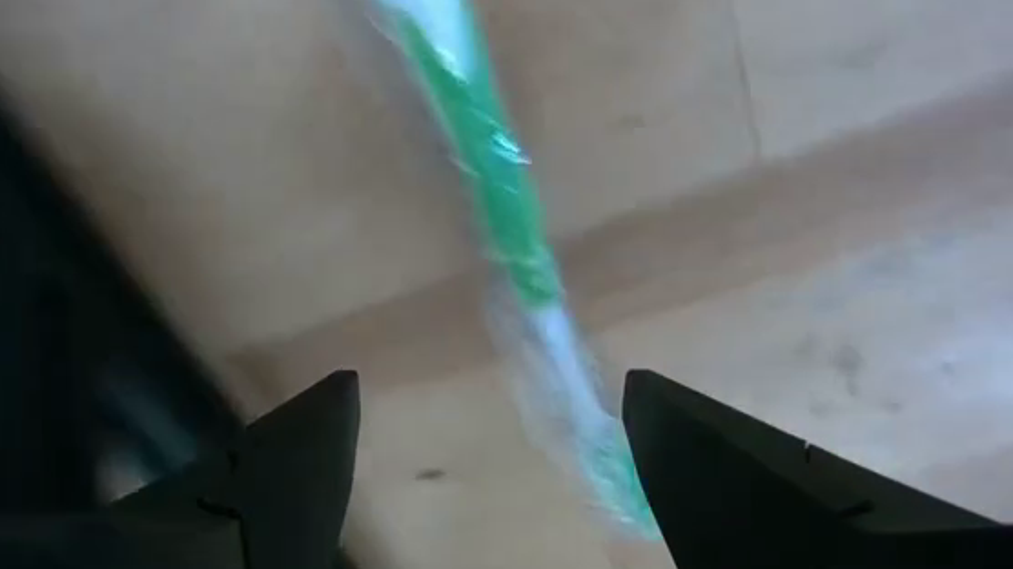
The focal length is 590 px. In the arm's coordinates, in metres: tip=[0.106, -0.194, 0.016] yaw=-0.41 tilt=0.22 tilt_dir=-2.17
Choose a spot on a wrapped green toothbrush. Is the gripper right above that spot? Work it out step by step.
Wrapped green toothbrush: at (492, 208)
Spot straight below the gripper: (485, 306)
Error right in the image ≈ 0.001 m
Error up in the image ≈ 0.023 m
Image right, in the arm's axes = (cos(yaw), sin(yaw)) = (cos(-0.41), sin(-0.41)) = (0.917, -0.399)
Image up, in the arm's axes = (-sin(yaw), cos(yaw)) = (0.399, 0.917)
Move = error right * image right + error up * image up = 0.001 * (0.917, -0.399) + 0.023 * (0.399, 0.917) = (0.010, 0.021) m
Goal = tip + move = (0.106, -0.194) + (0.010, 0.021) = (0.116, -0.173) m
Length of the move = sqrt(0.010^2 + 0.021^2) = 0.023 m
Lined up (within 0.02 m)? 0.023 >= 0.02, so no
